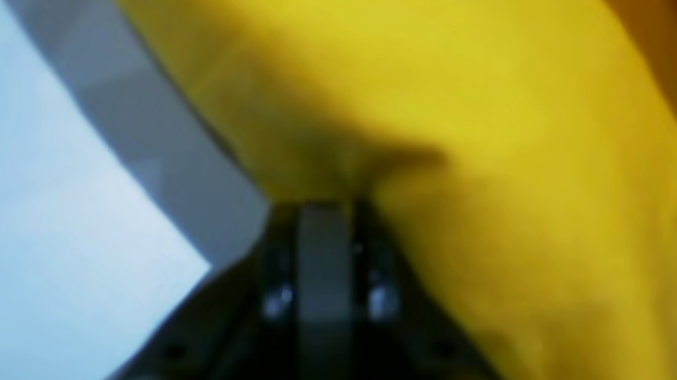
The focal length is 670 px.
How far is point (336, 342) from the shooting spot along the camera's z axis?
9.1cm

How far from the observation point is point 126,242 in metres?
0.116

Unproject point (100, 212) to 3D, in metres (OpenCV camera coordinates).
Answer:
(-0.041, 0.004, 0.115)

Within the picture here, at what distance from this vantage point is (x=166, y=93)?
0.124m

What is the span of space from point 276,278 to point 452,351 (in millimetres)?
27

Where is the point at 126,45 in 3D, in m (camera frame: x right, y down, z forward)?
(-0.038, -0.025, 0.123)

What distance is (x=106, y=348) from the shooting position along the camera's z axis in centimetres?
11.0

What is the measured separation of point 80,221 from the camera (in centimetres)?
11.4

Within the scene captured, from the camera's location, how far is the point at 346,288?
9.4 cm

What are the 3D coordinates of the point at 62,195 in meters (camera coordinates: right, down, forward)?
(-0.047, 0.001, 0.114)

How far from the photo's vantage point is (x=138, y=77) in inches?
4.82

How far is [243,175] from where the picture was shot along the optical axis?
4.94 inches

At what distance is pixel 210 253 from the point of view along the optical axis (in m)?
0.120
